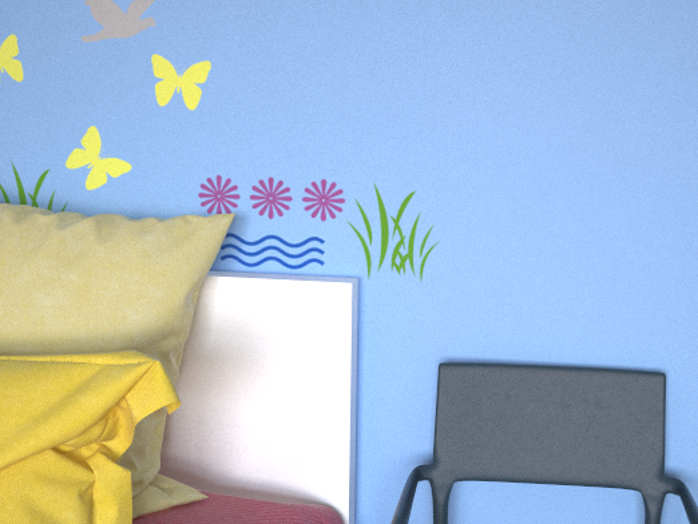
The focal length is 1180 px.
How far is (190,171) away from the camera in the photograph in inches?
85.2

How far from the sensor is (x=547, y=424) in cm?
203

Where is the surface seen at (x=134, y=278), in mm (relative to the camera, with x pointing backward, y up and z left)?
(-1927, -27, 344)

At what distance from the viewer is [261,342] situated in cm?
209

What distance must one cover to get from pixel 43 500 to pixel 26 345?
0.34m

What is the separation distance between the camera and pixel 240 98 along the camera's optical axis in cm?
212

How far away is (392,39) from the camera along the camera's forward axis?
6.74ft

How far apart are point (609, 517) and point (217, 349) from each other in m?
0.76

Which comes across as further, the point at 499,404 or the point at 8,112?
the point at 8,112

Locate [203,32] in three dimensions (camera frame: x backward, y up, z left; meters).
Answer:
(-2.12, 0.41, 0.26)

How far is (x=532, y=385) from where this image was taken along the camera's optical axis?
2.03 m

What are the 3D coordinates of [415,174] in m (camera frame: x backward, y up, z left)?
(-2.08, 0.15, -0.12)

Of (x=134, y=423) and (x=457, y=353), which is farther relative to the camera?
(x=457, y=353)

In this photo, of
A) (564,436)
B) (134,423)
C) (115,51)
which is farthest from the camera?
(115,51)

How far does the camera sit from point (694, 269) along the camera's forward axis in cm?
200

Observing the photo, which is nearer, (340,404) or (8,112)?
(340,404)

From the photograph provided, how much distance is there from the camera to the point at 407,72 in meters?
2.06

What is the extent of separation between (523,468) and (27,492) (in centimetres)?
86

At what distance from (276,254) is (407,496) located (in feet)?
1.72

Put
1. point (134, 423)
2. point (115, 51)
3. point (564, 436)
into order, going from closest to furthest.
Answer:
1. point (134, 423)
2. point (564, 436)
3. point (115, 51)

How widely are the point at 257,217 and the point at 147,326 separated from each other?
0.34m

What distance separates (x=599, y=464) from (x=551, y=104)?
2.04ft

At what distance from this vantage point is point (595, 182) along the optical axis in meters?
2.02
